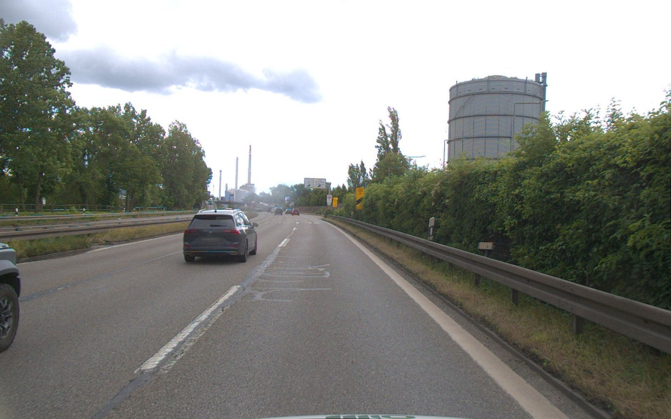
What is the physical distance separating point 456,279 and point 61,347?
7.11 metres

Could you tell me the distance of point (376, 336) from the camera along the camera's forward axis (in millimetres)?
6921

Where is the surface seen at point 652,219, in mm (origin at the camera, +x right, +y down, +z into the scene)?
(3214, 130, 5817)

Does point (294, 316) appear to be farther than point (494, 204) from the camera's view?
No

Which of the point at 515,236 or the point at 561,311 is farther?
the point at 515,236

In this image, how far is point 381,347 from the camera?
6351mm

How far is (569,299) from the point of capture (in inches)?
238

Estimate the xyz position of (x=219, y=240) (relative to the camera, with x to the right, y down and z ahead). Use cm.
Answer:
(-311, 84, 1451)

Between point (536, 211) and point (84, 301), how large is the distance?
730 centimetres

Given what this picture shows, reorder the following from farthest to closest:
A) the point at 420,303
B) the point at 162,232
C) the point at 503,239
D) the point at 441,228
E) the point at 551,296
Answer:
the point at 162,232 > the point at 441,228 > the point at 503,239 > the point at 420,303 > the point at 551,296

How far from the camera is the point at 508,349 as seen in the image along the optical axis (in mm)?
6218

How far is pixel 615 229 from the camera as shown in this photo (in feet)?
20.8

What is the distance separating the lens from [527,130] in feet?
29.3

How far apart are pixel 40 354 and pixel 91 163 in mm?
79947

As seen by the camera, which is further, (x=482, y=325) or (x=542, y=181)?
(x=542, y=181)

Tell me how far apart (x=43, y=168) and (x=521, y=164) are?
51.4 metres

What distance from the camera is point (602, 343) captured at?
222 inches

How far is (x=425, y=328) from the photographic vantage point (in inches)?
290

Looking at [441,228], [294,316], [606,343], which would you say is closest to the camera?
[606,343]

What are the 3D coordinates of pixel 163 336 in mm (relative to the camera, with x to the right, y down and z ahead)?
(-2110, 1475, 6696)

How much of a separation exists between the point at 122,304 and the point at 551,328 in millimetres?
6391

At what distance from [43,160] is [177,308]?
49478 millimetres

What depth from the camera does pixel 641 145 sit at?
584 cm
